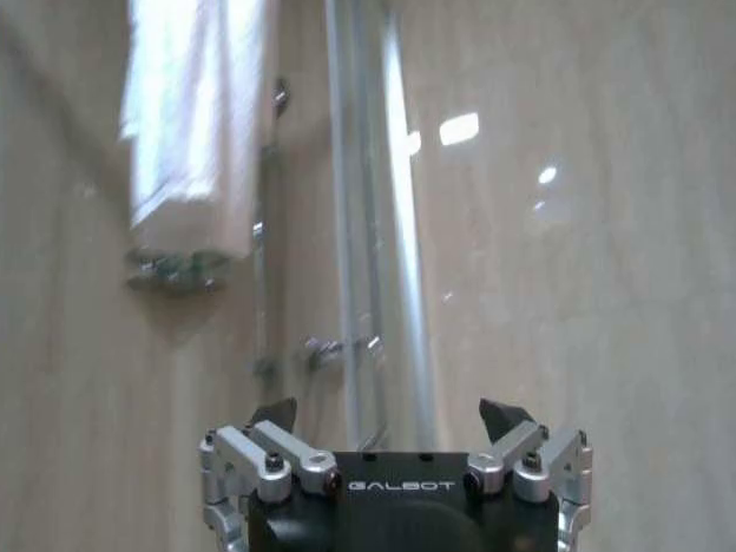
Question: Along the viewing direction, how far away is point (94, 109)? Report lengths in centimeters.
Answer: Its depth is about 109.2 centimeters.

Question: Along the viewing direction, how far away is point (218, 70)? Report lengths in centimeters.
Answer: Its depth is about 42.4 centimeters.

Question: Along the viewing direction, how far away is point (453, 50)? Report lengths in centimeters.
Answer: Its depth is about 110.2 centimeters.

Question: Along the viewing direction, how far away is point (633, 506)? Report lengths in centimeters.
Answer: Its depth is about 75.5 centimeters.

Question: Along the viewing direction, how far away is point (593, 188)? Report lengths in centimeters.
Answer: Its depth is about 87.8 centimeters.

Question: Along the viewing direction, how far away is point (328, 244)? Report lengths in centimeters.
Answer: Its depth is about 112.7 centimeters.

